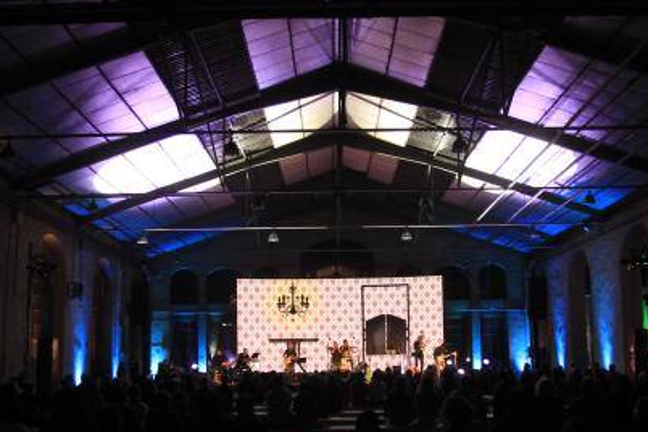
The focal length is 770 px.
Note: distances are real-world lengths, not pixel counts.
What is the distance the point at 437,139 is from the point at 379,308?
655 centimetres

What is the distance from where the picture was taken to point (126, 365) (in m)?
20.4

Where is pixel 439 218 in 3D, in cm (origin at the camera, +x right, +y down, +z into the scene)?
(355, 8, 2363)

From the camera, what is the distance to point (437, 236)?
78.7 ft

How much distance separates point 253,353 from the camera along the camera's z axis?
2105 cm

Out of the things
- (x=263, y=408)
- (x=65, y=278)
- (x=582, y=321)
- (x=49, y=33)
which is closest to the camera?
(x=49, y=33)

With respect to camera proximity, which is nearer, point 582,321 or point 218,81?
point 218,81

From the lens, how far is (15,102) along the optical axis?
11140mm

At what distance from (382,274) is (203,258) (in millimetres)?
5616

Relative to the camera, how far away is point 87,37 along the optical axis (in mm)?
10419

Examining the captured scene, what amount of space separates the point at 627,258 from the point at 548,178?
2.46 meters

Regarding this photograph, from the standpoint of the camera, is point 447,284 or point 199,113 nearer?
point 199,113

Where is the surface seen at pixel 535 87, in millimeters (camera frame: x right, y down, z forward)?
(3366, -2025, 12313)

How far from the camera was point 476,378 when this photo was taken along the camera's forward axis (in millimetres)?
14198

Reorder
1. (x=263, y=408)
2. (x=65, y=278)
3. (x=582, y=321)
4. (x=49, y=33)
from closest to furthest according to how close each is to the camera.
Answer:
(x=49, y=33)
(x=263, y=408)
(x=65, y=278)
(x=582, y=321)

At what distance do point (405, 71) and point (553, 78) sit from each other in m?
2.74

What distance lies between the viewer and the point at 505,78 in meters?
11.6

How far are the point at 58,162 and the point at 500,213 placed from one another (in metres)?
12.5

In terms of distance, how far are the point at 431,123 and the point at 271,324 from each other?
8.60 m

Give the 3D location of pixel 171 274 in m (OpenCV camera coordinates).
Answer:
(-4.81, 1.86, 24.13)

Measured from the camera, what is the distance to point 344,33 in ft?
38.3

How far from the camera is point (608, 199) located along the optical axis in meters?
17.0
